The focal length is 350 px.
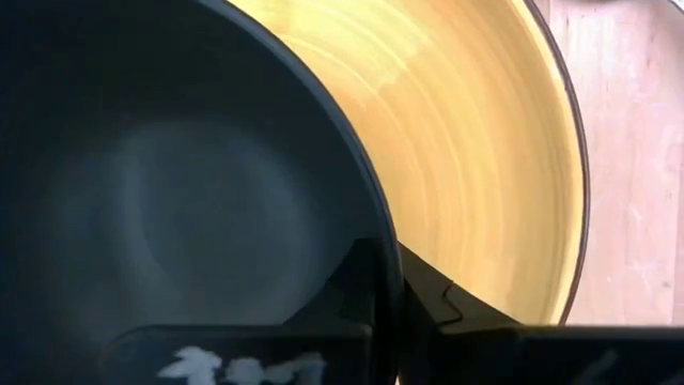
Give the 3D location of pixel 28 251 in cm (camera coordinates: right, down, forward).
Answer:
(-11.8, 2.1, 12.8)

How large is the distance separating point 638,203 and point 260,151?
13.7 centimetres

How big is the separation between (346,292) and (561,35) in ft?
0.35

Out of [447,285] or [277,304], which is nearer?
[447,285]

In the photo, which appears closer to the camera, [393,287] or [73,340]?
[393,287]

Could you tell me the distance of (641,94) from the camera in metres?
0.11

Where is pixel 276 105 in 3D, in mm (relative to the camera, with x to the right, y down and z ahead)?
(-21, -28, 108)

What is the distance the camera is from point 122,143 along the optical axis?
4.99 inches

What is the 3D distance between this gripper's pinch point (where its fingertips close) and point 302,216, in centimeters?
3.4

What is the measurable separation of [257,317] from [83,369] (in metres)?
0.07

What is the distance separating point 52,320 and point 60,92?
85 mm

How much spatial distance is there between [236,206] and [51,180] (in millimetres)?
67

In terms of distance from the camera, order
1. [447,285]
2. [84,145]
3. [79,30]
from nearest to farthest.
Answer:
[447,285], [79,30], [84,145]

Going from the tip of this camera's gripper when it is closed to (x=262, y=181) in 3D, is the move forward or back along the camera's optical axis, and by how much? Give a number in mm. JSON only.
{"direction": "forward", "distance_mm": 20}

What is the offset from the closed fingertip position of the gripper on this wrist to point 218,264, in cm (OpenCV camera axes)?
(-6.0, 0.9, 2.7)

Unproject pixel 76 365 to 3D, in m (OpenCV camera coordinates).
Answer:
(-0.102, 0.066, 0.131)

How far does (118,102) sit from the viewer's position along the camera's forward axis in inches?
4.66

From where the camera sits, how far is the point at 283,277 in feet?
0.44

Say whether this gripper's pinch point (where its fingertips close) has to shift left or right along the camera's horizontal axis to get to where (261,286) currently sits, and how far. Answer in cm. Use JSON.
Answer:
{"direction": "left", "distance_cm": 4.3}

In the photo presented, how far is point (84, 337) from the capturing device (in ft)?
0.44

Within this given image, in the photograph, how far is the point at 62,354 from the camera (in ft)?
0.43

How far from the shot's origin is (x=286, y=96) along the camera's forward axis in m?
0.10

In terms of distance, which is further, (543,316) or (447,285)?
(543,316)

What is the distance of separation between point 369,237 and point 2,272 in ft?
0.44

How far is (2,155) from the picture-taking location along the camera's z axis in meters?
0.12

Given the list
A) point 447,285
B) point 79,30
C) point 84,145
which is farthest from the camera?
point 84,145

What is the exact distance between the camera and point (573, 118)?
0.379 feet
